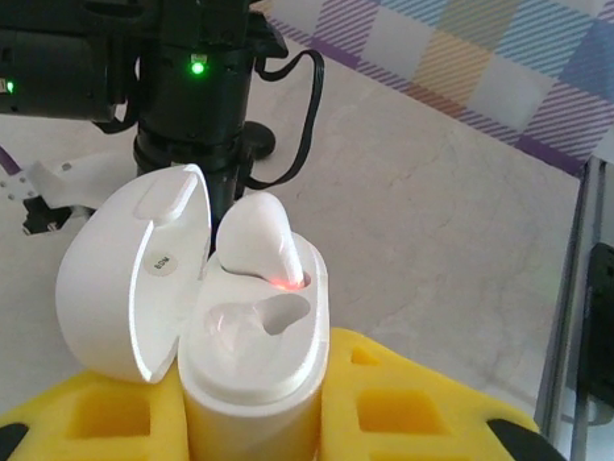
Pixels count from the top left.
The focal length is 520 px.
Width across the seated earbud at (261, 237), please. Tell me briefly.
Roughly 14 mm.
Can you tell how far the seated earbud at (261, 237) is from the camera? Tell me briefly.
86 mm from the camera.
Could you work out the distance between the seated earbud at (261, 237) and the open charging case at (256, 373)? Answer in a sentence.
That's roughly 25 mm.
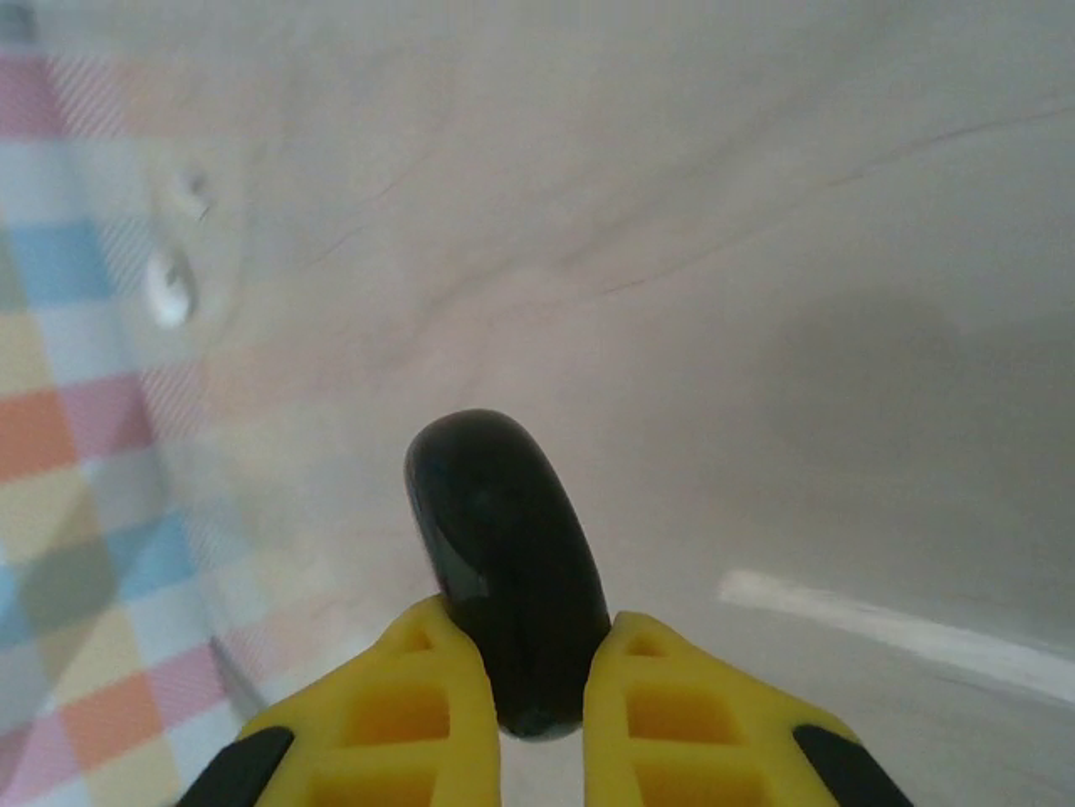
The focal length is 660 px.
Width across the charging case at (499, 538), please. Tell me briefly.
Roughly 21 mm.
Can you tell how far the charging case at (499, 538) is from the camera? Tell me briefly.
81 mm from the camera.
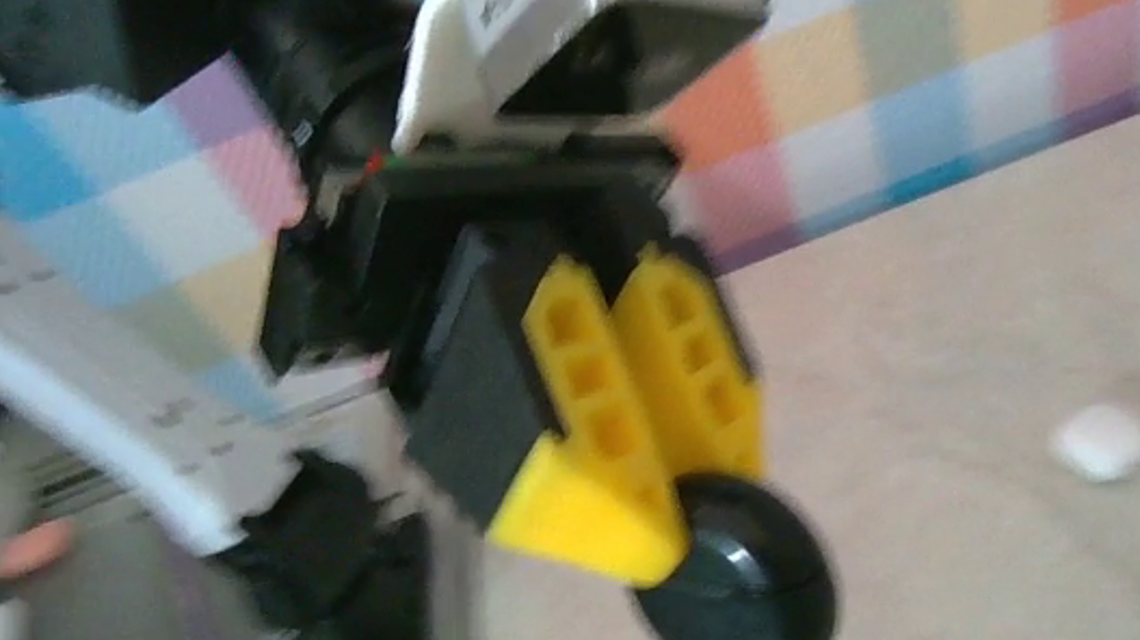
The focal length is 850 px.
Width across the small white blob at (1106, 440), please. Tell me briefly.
Roughly 50 mm.
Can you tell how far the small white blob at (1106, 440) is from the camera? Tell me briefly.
473 mm from the camera.
